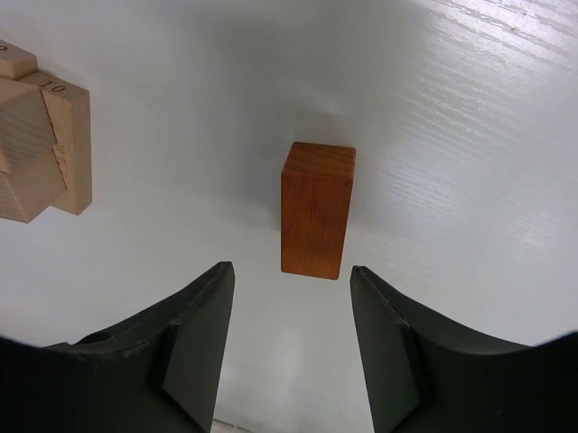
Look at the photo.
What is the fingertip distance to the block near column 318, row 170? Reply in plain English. Measured at the fingertips, my distance to the block near column 318, row 170 is 44 mm.
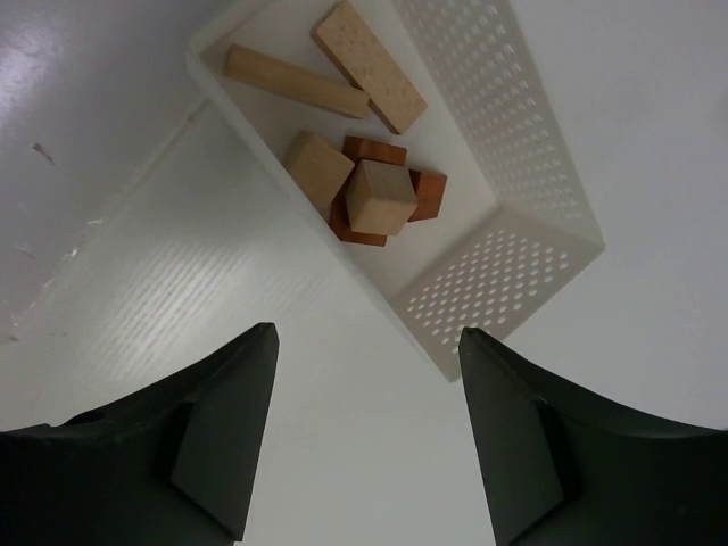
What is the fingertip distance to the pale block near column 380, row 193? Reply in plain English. Measured at the fingertips, my distance to the pale block near column 380, row 193 is 117 mm.
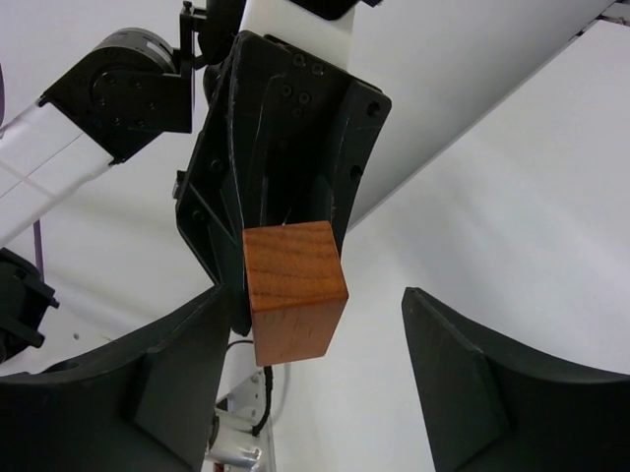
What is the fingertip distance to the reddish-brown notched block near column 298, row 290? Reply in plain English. Measured at the fingertips, my distance to the reddish-brown notched block near column 298, row 290 is 33 mm.
